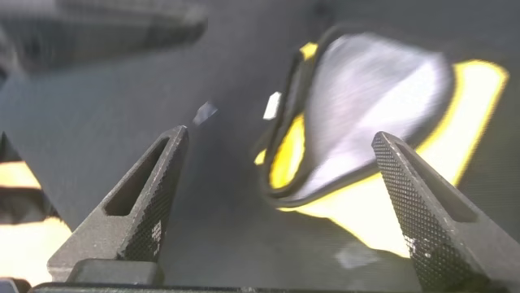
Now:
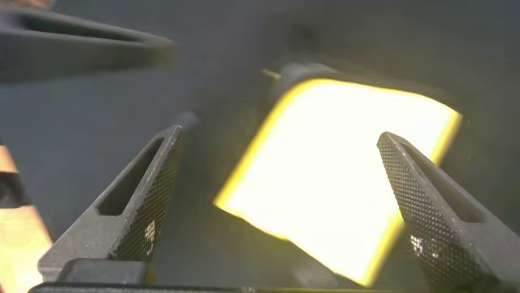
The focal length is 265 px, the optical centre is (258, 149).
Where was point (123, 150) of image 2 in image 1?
[141, 150]
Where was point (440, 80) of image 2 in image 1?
[475, 43]
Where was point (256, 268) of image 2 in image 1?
[294, 257]
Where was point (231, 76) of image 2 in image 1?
[246, 62]
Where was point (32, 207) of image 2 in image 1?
[59, 218]
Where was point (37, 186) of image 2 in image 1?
[59, 195]
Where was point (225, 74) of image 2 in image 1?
[240, 61]
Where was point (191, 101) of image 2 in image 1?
[207, 93]
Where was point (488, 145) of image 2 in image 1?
out of view
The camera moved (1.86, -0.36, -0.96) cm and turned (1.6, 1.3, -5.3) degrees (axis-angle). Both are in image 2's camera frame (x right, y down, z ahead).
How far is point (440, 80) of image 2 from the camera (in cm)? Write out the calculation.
In image 1: (475, 43)
Lens distortion: small
Without the rotation = (475, 43) rotated by (-1.6, -1.3, 5.3) degrees = (471, 73)
Disparity in x = 471 - 440 = 31 px
Pixels from centre = 471 - 258 = 213 px
Depth = (focal length * move right - pixels from centre * move ahead) / disparity = (265 * 1.86 - 213 * (-0.96)) / 31 = (492.9 - (-204.48)) / 31 = 697.38 / 31 = 22.5 cm
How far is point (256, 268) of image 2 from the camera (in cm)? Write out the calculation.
In image 1: (294, 257)
Lens distortion: small
Without the rotation = (294, 257) rotated by (-1.6, -1.3, 5.3) degrees = (278, 268)
Disparity in x = 278 - 256 = 22 px
Pixels from centre = 278 - 258 = 20 px
Depth = (focal length * move right - pixels from centre * move ahead) / disparity = (265 * 1.86 - 20 * (-0.96)) / 22 = (492.9 - (-19.2)) / 22 = 512.1 / 22 = 23.3 cm
